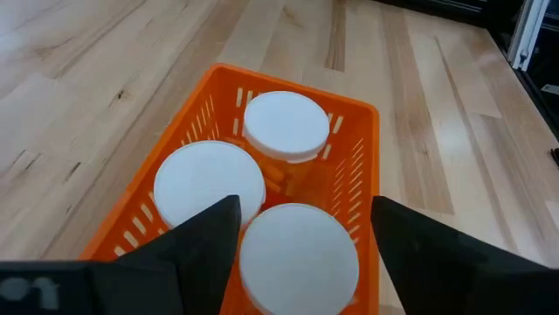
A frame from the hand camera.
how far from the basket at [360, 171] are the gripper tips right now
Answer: About 2.6 inches from the basket at [360, 171].
